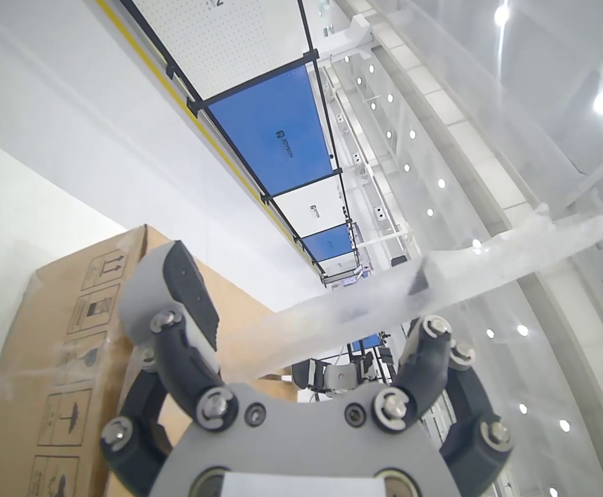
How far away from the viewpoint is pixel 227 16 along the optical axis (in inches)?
63.11

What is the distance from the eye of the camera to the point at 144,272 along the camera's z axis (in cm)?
8.2

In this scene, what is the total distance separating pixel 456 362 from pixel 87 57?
1.933 meters

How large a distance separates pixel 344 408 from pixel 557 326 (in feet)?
17.542

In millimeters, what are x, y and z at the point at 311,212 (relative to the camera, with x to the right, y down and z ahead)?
(156, -545, 3601)

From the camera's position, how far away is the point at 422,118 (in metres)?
4.936

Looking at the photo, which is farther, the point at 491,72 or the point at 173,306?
the point at 491,72

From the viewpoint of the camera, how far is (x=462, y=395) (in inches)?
2.70

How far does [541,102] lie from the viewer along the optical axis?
113.67 inches

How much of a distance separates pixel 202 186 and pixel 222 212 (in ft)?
0.929

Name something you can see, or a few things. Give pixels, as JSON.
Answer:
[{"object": "ceiling", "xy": [531, 132]}]

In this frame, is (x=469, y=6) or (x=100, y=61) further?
(x=469, y=6)

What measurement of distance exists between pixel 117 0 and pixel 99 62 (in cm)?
70.2

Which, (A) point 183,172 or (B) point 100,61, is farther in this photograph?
(A) point 183,172

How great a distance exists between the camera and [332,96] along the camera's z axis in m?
5.812

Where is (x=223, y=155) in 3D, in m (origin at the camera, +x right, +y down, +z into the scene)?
(-0.792, -0.948, 2.406)

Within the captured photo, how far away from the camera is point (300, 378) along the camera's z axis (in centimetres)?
36.2

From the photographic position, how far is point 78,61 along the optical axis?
1.097m
